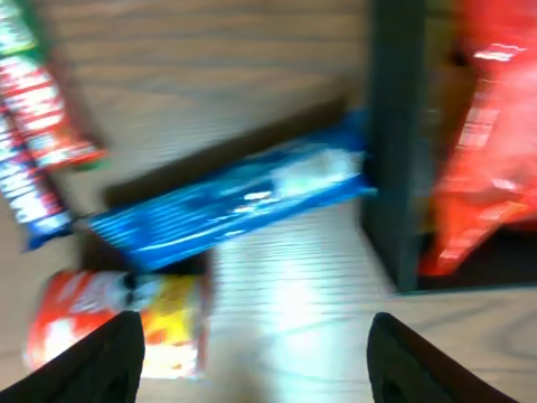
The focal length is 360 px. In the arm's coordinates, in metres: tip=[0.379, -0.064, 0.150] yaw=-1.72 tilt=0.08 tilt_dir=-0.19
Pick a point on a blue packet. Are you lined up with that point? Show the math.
Blue packet: at (300, 177)
Going straight down, the gripper lands at: (250, 182)
Error right in the image ≈ 0.029 m
Error up in the image ≈ 0.005 m
Image right, in the arm's axes = (cos(yaw), sin(yaw)) = (cos(-1.72), sin(-1.72)) = (-0.149, -0.989)
Image up, in the arm's axes = (-sin(yaw), cos(yaw)) = (0.989, -0.149)
Move = error right * image right + error up * image up = 0.029 * (-0.149, -0.989) + 0.005 * (0.989, -0.149) = (0.001, -0.029) m
Goal = tip + move = (0.379, -0.064) + (0.001, -0.029) = (0.380, -0.093) m
Distance to move = sqrt(0.001^2 + (-0.029)^2) = 0.029 m
Lined up (within 0.02 m)? 0.029 >= 0.02, so no
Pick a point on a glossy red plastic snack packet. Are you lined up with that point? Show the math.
Glossy red plastic snack packet: at (524, 168)
Going straight down, the gripper lands at: (250, 182)
Error right in the image ≈ 0.129 m
Error up in the image ≈ 0.021 m
Image right, in the arm's axes = (cos(yaw), sin(yaw)) = (cos(-1.72), sin(-1.72)) = (-0.149, -0.989)
Image up, in the arm's axes = (-sin(yaw), cos(yaw)) = (0.989, -0.149)
Move = error right * image right + error up * image up = 0.129 * (-0.149, -0.989) + 0.021 * (0.989, -0.149) = (0.002, -0.131) m
Goal = tip + move = (0.379, -0.064) + (0.002, -0.131) = (0.381, -0.195) m
Distance to move = sqrt(0.002^2 + (-0.131)^2) = 0.131 m
Lined up (within 0.02 m)? 0.131 >= 0.02, so no
